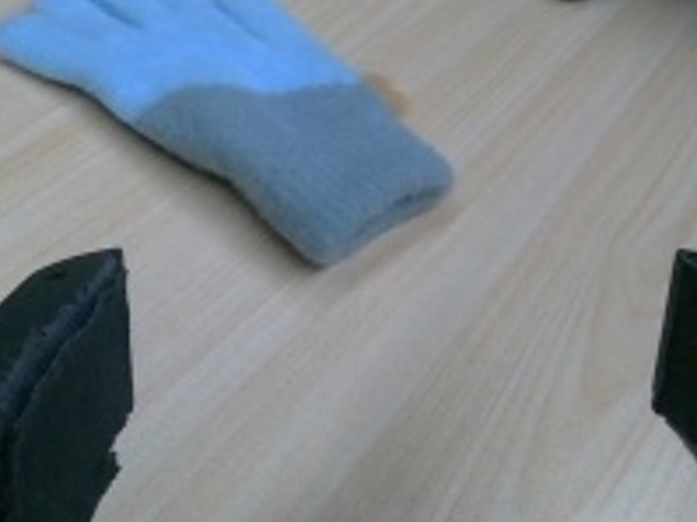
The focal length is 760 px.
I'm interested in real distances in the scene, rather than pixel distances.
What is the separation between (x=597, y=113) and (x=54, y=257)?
0.189 m

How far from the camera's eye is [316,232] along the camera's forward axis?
183 millimetres

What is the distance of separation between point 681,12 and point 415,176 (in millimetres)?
205

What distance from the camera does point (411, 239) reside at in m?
0.209

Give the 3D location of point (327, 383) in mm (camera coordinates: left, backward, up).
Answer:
(5, -174, -28)

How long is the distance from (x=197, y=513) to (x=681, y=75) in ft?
0.829

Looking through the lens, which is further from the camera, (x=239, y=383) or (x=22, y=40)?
(x=22, y=40)

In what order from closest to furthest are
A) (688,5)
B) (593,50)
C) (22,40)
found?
1. (22,40)
2. (593,50)
3. (688,5)

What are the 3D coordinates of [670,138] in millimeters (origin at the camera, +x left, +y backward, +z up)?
(-114, -271, 43)

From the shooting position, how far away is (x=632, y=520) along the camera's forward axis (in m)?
0.170

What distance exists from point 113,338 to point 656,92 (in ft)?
0.838

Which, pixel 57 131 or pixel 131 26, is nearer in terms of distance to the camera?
pixel 57 131

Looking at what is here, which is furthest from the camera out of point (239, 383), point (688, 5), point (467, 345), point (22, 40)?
point (688, 5)

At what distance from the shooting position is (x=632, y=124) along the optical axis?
0.890 feet

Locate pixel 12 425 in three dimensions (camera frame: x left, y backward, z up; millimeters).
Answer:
(29, -66, -14)

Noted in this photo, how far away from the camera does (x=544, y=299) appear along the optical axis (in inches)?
8.15

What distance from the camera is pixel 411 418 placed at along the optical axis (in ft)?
0.569

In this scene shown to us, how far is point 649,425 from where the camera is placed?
7.40 inches

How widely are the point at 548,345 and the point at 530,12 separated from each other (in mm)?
164

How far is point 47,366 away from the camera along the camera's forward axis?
0.239ft

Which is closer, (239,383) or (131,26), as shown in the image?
(239,383)

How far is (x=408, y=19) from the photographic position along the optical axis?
0.280 metres

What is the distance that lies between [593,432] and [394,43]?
15.1 centimetres
